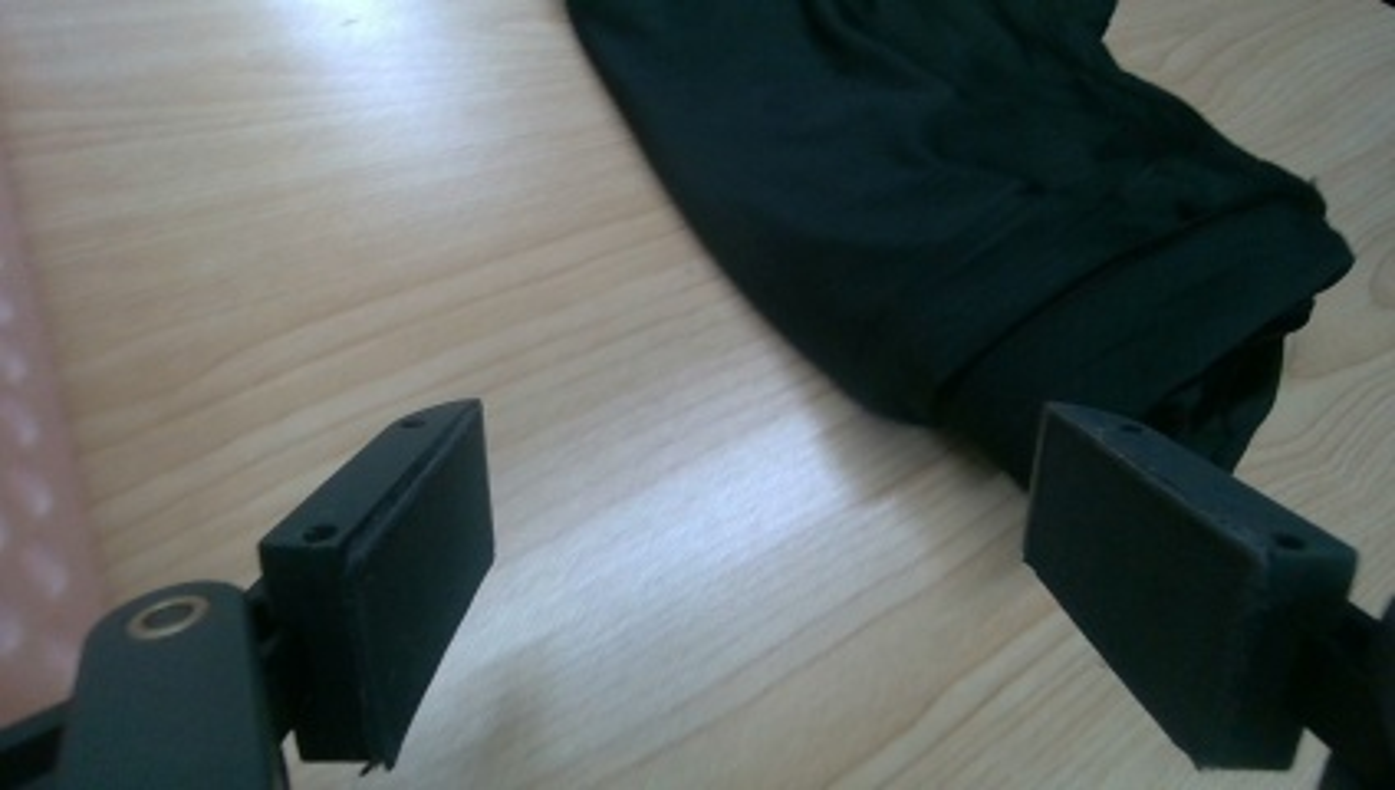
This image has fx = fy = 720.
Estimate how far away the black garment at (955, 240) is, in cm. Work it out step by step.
Physical size ≈ 15.7 cm
Endpoints: (702, 240), (1340, 240)
Apparent size = 1340 − 702 = 638 px
Depth = focal length × physical size ÷ apparent size = 720 × 15.7 ÷ 638 = 17.7 cm
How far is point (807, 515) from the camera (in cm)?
15.3
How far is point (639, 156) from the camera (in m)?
0.21
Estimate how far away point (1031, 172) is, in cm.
17.5
